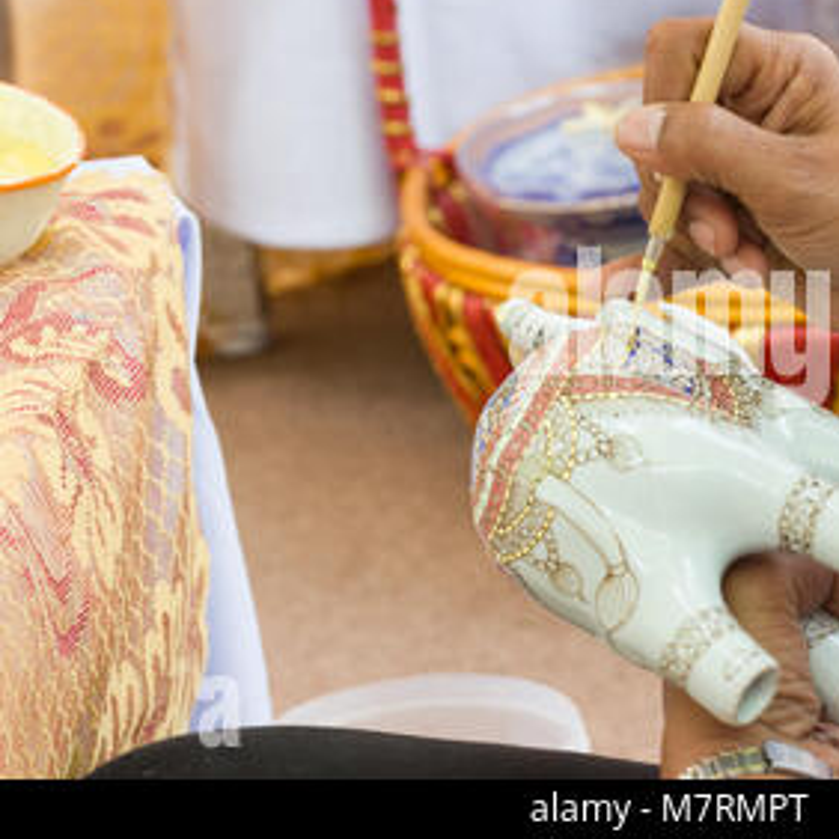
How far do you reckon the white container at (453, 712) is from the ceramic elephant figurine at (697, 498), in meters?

Approximately 0.605 meters.

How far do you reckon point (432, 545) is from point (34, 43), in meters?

Approximately 0.755 meters.

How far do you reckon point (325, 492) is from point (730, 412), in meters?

Approximately 1.260 meters.

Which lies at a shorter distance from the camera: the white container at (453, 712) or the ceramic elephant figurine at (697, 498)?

The closer one is the ceramic elephant figurine.

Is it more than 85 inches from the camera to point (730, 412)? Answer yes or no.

No

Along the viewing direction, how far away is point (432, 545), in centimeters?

Maybe 216.3 centimeters.

